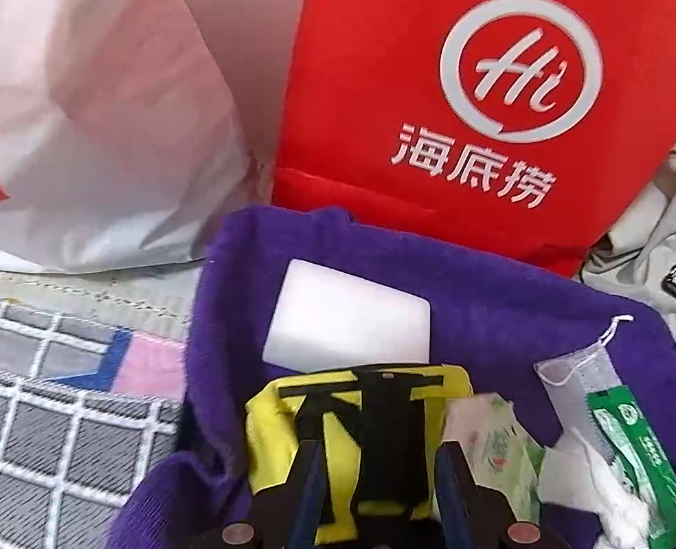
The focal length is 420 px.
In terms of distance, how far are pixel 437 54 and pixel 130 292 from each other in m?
0.211

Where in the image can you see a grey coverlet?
(9, 420)

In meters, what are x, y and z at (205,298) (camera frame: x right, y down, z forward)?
(-0.064, 0.010, 0.195)

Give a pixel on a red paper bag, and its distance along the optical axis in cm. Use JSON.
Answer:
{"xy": [497, 76], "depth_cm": 18.9}

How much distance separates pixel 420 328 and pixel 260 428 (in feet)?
0.324

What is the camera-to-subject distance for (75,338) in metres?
0.202

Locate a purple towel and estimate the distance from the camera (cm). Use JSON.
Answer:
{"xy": [524, 310], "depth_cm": 27.5}

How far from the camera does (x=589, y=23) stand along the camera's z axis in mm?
155

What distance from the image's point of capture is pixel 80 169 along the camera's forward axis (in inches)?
6.26

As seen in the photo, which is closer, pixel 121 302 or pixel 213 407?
pixel 213 407

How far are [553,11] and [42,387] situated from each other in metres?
0.317

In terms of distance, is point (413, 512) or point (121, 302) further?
point (121, 302)

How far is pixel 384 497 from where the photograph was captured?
0.165 metres

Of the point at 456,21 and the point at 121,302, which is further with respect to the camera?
the point at 121,302

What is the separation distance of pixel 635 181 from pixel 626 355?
0.139 meters

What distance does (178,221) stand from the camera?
0.226 m

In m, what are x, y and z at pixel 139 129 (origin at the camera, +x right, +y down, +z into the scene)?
(-0.091, -0.069, 0.171)

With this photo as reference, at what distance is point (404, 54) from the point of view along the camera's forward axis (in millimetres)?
190

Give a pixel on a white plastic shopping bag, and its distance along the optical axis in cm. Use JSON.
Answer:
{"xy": [64, 97], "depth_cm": 12.4}

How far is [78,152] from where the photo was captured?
0.494 feet

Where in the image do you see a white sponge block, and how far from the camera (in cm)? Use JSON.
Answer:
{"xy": [345, 317], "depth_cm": 20.5}

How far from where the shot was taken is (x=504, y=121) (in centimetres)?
20.6
